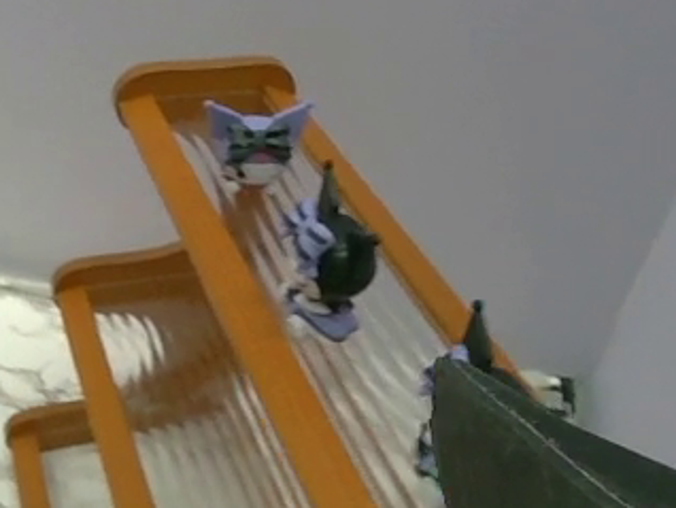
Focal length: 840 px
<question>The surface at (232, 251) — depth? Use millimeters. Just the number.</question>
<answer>363</answer>
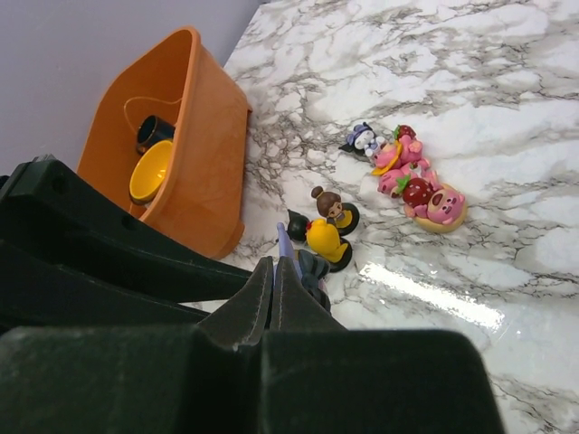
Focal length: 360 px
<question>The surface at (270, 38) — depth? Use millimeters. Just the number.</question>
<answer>743</answer>
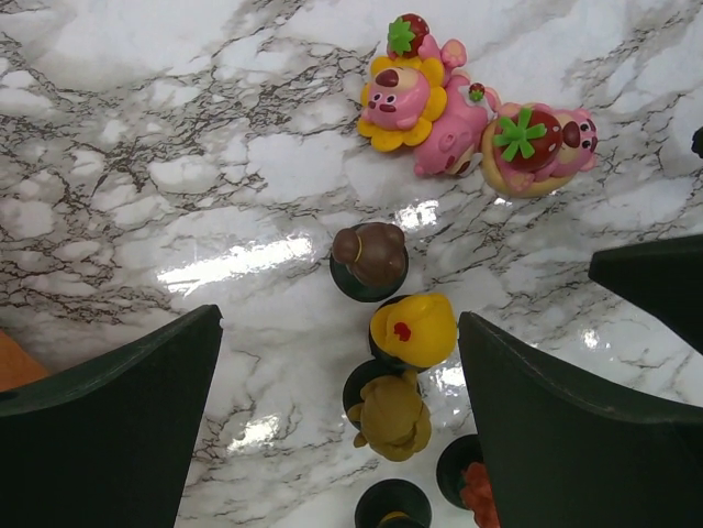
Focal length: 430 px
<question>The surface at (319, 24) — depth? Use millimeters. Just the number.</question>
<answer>259</answer>
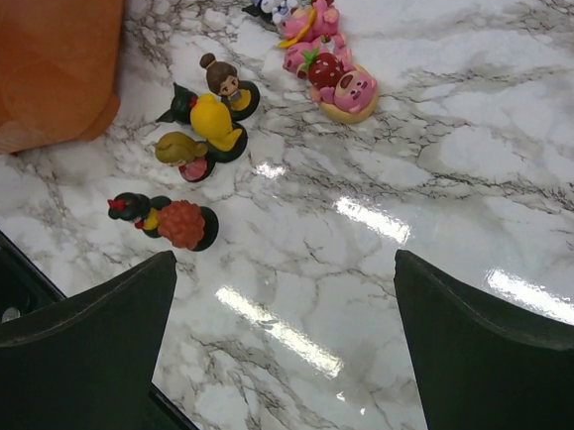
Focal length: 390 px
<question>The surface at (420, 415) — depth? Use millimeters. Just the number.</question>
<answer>293</answer>
